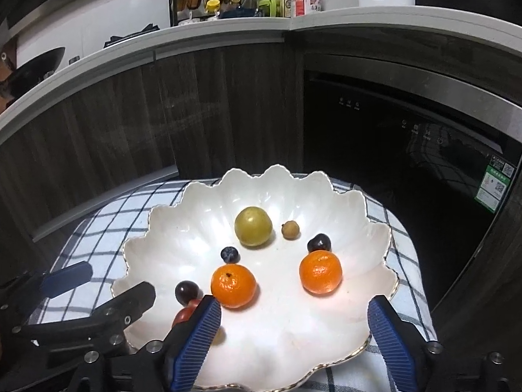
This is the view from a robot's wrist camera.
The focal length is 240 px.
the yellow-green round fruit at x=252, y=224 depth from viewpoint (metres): 0.285
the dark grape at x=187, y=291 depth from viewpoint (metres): 0.233
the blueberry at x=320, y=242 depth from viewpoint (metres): 0.278
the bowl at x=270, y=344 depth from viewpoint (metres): 0.210
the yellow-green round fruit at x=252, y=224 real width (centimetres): 4.7
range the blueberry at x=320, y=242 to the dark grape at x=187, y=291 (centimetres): 15.8
